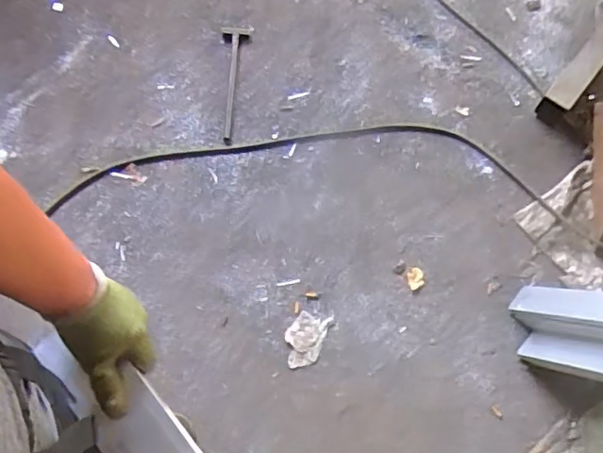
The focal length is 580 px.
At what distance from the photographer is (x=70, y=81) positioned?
1.63m

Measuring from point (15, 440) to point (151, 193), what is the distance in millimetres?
1081

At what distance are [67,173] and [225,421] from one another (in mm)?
752

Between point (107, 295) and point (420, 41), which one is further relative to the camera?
point (420, 41)

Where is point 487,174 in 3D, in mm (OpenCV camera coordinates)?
(471, -133, 1467)

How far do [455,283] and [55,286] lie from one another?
1.03 meters

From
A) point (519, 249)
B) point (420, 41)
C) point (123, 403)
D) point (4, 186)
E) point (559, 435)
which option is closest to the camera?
point (4, 186)

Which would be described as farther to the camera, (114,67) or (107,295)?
(114,67)

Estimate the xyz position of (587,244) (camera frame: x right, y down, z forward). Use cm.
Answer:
(68.8, 4.4, 139.3)

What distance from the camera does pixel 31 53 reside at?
163.7 cm

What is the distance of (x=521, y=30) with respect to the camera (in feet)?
5.19

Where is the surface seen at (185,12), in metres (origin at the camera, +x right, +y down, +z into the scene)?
(-0.331, -0.610, 1.650)

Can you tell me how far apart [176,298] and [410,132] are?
73.2cm

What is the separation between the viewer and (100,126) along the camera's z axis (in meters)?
1.57

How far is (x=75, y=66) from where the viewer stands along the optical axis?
5.383 ft

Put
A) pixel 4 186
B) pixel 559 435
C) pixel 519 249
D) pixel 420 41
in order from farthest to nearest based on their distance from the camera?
1. pixel 420 41
2. pixel 519 249
3. pixel 559 435
4. pixel 4 186

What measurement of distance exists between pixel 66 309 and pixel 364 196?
0.98 meters

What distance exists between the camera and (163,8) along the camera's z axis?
1664mm

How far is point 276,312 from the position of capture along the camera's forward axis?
1388 mm

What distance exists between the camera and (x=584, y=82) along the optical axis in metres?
1.44

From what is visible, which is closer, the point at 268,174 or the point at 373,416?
the point at 373,416

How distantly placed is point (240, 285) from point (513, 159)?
2.493 feet

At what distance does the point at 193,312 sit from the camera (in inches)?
54.81
